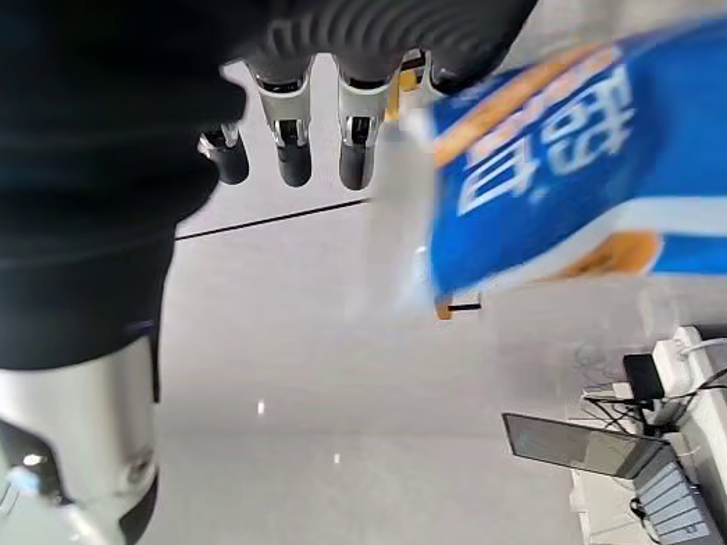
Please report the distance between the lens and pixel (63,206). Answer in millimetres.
55 mm
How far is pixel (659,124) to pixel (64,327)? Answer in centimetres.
11.7 cm
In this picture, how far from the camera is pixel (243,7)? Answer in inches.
2.3 in
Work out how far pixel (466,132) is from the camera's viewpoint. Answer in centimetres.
10.6 cm
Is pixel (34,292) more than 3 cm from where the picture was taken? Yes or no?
yes
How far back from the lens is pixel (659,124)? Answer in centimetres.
9.7 cm
